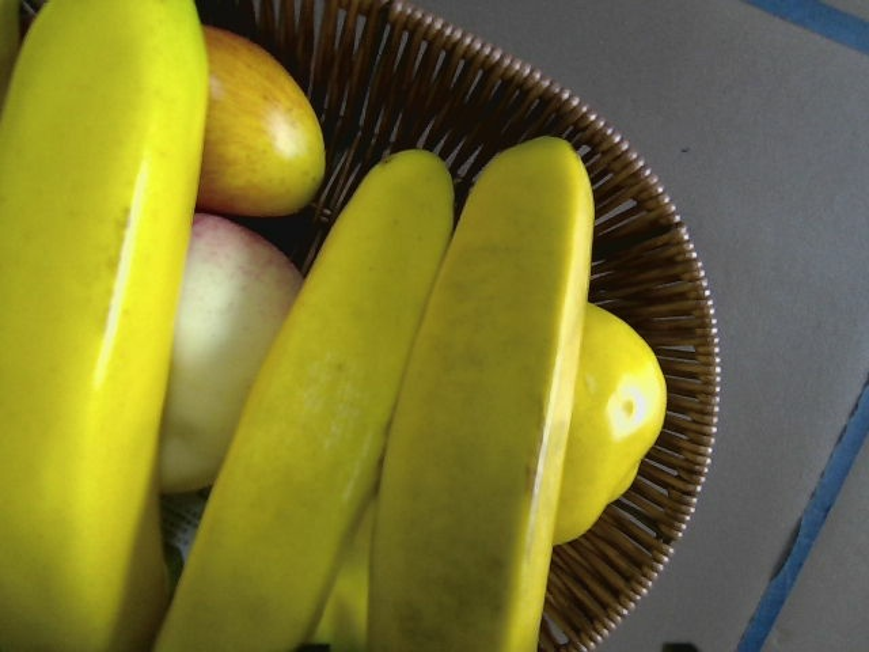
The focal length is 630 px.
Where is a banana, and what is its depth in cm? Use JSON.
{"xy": [478, 431], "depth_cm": 13.4}
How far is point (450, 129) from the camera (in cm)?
20.6
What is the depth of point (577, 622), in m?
0.217
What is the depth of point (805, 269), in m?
0.240
